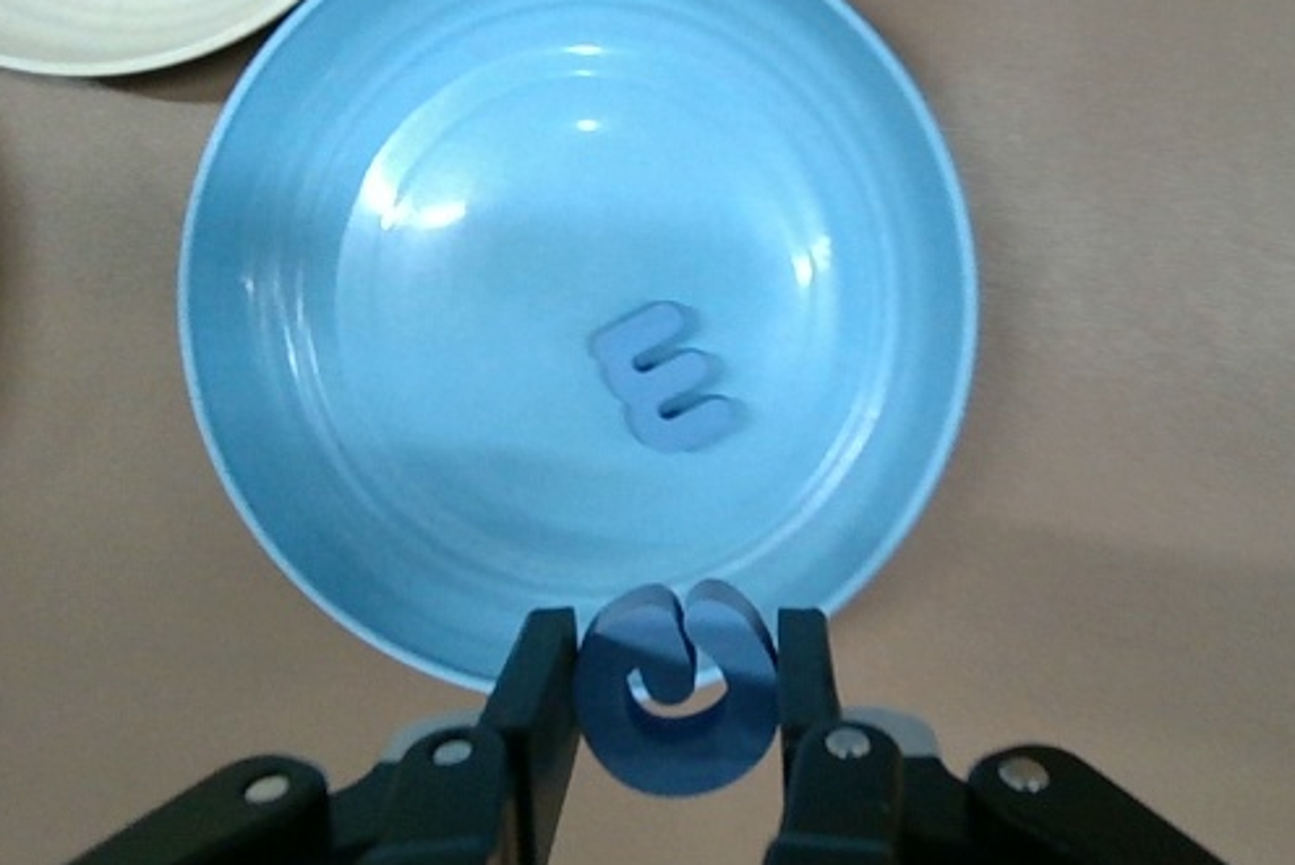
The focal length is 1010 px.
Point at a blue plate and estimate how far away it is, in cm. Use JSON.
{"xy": [575, 260], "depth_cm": 26.9}
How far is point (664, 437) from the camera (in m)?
0.264
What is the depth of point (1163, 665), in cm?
26.8
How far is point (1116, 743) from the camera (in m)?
0.269
